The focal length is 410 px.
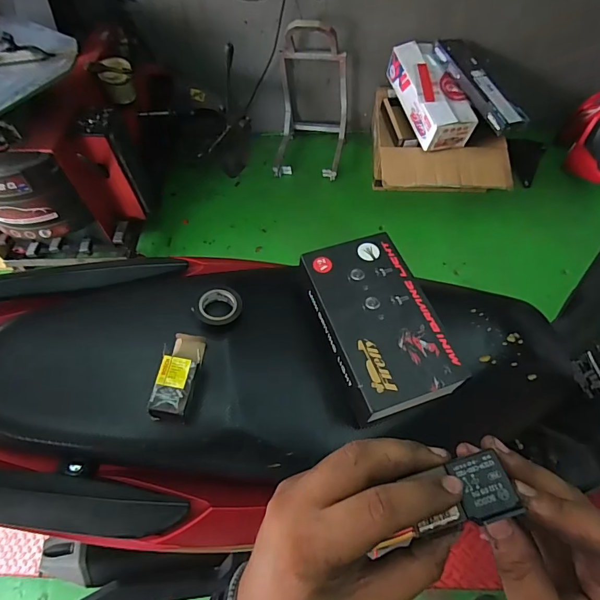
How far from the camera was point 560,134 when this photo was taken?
2182 mm

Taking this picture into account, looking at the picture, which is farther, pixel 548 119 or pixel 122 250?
pixel 548 119

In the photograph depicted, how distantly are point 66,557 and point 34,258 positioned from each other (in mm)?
1429

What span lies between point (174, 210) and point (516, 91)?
1.911 metres

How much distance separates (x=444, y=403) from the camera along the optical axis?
0.542 meters

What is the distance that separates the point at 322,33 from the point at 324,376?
5.715ft

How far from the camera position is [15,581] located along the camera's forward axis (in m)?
1.241

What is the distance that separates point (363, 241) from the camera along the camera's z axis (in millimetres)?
549

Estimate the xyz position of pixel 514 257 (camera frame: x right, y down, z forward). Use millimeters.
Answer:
(916, -181, 1757)

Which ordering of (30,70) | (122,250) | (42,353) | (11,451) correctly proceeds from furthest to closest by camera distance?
(122,250) > (30,70) > (42,353) > (11,451)

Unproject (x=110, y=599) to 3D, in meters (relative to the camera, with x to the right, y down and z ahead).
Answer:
(-0.328, 0.519, 0.713)

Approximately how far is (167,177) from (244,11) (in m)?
0.825

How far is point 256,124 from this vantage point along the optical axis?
222.3cm

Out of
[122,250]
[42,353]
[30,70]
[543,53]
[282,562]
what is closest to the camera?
[282,562]

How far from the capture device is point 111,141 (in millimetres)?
1474

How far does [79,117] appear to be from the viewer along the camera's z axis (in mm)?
1455

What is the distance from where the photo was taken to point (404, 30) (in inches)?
71.26

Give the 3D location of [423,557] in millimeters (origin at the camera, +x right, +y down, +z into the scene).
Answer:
(64, 135, 215)

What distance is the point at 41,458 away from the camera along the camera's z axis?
0.447m

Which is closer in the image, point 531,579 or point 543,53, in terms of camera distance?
point 531,579

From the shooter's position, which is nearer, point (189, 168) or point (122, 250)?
point (122, 250)

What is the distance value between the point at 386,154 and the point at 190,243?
0.972m

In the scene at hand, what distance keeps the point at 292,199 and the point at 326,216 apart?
0.656 ft
